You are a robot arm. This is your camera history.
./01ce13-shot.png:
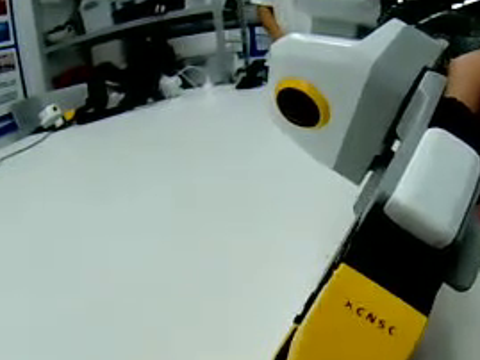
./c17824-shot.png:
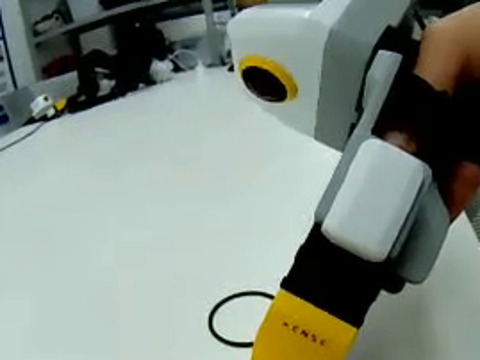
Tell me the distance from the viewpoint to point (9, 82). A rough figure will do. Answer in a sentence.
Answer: That's 7 ft.
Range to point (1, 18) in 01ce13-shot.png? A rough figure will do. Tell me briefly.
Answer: 7 ft or so.
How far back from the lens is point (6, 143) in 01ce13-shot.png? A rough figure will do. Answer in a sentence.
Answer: It's 7 ft away.
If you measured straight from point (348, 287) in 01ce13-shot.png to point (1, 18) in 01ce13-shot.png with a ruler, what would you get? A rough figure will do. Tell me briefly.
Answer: Around 9 ft.
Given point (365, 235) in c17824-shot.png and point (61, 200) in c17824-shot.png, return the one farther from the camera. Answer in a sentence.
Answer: Point (61, 200) in c17824-shot.png is more distant.
